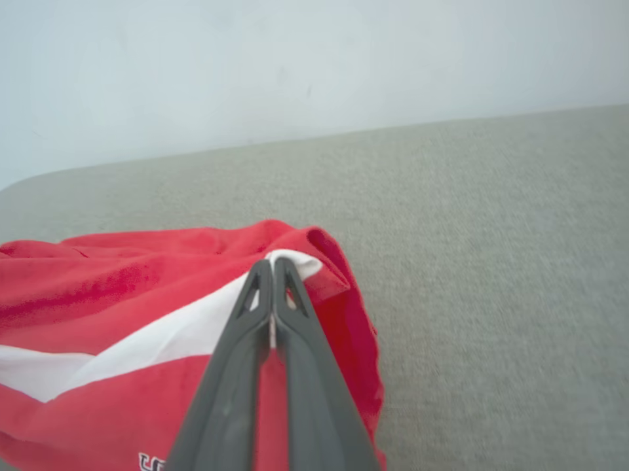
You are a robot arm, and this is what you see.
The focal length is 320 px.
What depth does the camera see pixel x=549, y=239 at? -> 210 mm
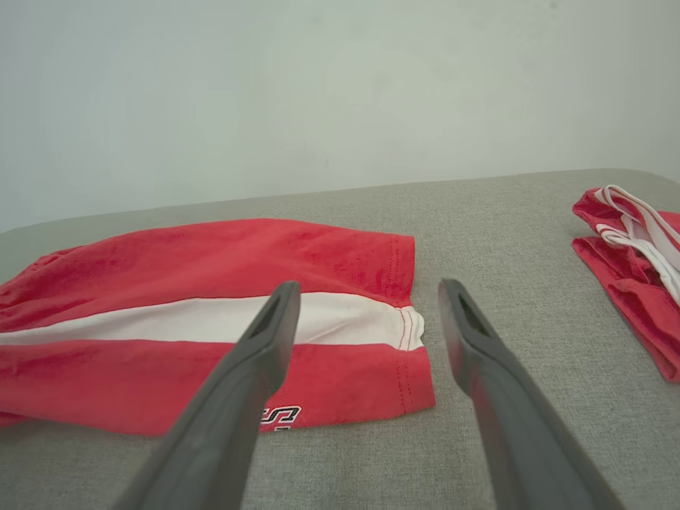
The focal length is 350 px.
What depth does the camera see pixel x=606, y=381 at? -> 174 mm
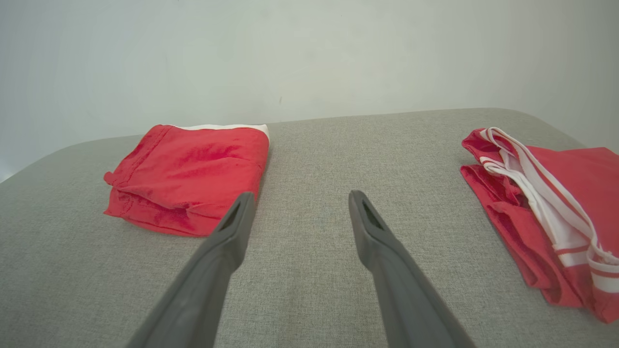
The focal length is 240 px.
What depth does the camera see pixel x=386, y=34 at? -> 506 mm
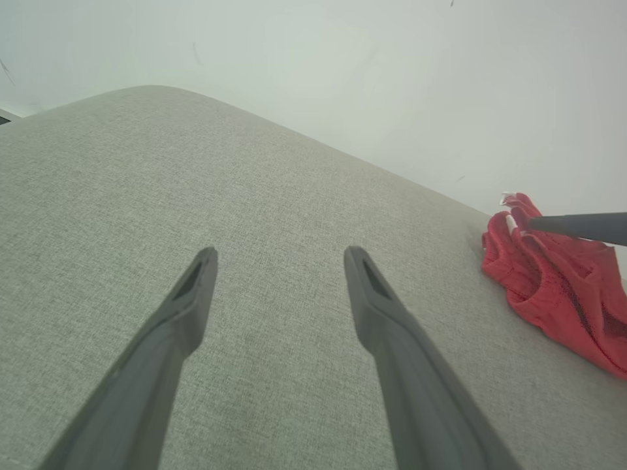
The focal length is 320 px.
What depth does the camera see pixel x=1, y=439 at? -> 114 mm
